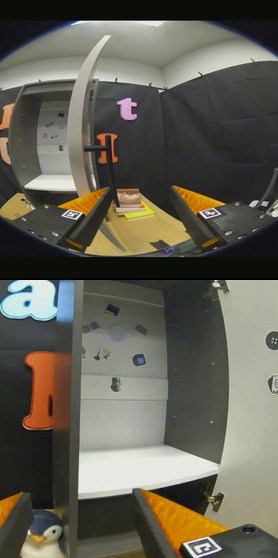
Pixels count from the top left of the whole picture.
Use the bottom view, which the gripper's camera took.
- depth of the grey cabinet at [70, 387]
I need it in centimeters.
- That's 30.5 centimeters.
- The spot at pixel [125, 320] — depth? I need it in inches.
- Roughly 24.9 inches.
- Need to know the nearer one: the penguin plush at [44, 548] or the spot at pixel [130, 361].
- The closer one is the penguin plush at [44, 548].
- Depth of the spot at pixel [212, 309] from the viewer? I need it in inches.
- 19.1 inches or so.
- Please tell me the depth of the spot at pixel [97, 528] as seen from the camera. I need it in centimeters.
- It's 49.1 centimeters away.
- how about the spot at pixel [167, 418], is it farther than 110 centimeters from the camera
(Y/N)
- N
